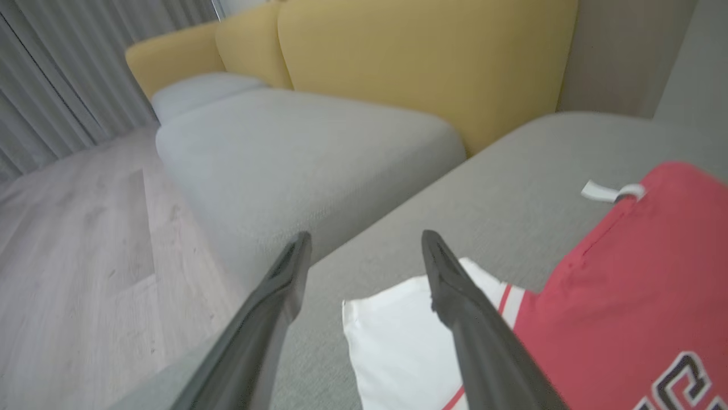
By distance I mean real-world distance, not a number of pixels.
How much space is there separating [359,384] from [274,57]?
155.6 centimetres

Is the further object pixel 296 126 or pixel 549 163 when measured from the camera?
pixel 296 126

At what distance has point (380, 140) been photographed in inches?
23.98

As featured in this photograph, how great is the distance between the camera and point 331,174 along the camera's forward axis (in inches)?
21.04

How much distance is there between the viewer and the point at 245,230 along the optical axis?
0.48m

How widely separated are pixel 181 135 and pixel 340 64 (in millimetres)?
608

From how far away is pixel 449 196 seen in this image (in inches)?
15.26

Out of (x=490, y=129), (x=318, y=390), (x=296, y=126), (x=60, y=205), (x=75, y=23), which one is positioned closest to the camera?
(x=318, y=390)

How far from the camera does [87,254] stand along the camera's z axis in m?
1.11

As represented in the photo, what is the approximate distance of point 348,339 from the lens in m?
0.24

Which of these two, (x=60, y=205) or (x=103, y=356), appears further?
(x=60, y=205)

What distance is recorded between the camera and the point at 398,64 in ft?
2.52

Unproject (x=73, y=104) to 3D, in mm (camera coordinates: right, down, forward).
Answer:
(-2571, -1000, 2305)

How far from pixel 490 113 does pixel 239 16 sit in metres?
1.70

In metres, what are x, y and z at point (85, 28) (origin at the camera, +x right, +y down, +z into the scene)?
(-2.348, -1.593, 2.166)

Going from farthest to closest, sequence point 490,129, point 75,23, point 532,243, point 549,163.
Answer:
1. point 75,23
2. point 490,129
3. point 549,163
4. point 532,243

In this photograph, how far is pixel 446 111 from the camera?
28.12 inches

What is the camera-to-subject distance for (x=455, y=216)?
1.144 ft

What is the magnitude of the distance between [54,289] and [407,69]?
4.798 feet

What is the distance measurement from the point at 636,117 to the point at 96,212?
2.21m

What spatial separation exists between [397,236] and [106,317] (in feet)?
3.32

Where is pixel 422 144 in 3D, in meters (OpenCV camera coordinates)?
(0.127, -0.160, 0.610)

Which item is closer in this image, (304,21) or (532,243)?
(532,243)
